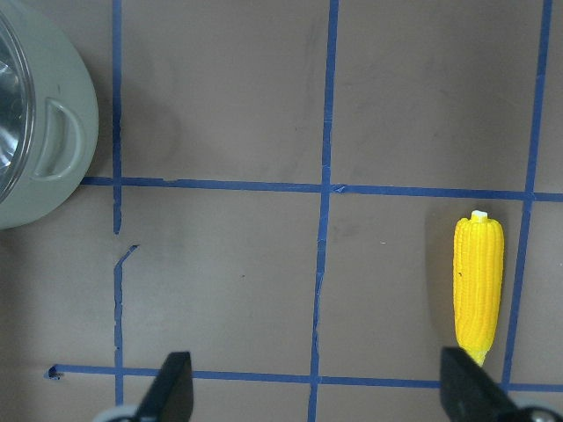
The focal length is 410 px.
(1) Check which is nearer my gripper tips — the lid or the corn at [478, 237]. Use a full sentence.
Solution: From the fingertips, the nearer of the lid and the corn is the corn.
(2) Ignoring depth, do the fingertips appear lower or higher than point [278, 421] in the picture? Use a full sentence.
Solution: In the picture, the fingertips appear higher than point [278, 421].
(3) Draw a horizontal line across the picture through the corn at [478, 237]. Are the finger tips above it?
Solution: No.
